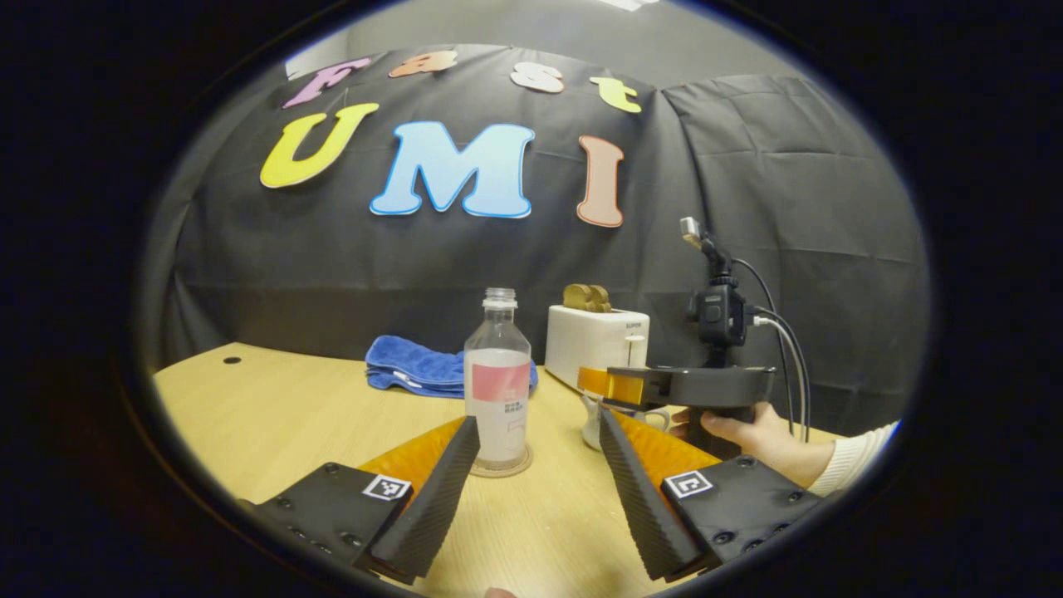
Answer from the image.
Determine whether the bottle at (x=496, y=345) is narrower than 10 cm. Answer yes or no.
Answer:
Yes.
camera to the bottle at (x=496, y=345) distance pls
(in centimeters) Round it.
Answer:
~22 cm.
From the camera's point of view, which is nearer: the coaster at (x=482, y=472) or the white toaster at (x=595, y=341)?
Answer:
The coaster.
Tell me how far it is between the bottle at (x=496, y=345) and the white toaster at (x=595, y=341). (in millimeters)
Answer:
~268 mm.
